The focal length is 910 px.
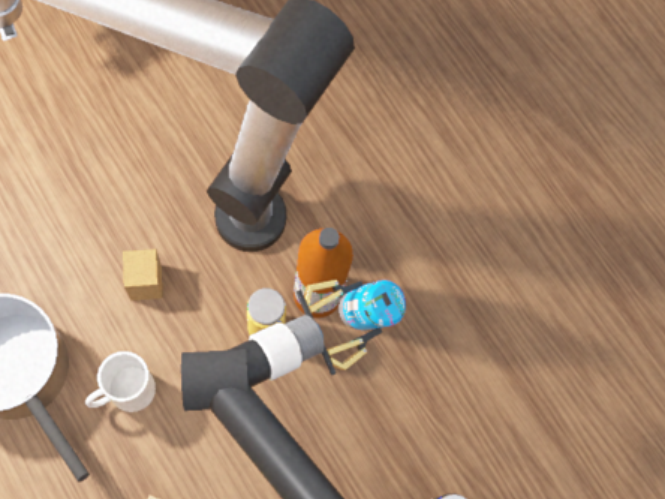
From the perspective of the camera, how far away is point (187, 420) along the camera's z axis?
5.211 ft

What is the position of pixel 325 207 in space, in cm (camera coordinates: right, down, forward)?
(-1.3, -8.0, 174.3)

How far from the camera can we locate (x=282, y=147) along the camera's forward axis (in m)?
1.30

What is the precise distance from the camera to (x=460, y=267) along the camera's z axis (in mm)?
1722

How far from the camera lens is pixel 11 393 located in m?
1.58

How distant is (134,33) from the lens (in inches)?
47.87

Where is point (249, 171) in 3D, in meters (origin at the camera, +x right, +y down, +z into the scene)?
(-0.128, -0.120, 1.403)

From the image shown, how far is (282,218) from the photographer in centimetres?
169.2

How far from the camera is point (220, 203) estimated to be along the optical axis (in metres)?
1.55

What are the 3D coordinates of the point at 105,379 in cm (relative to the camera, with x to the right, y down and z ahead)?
(-39.1, 22.4, 154.2)

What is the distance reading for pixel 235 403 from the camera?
1157 millimetres

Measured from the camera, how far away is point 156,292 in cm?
162.3
